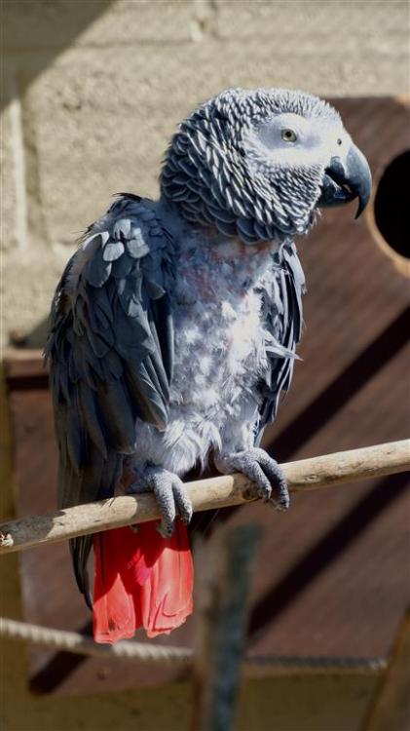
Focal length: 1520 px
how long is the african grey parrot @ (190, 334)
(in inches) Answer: 12.6 inches.
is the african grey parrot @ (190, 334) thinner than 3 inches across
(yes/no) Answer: No.
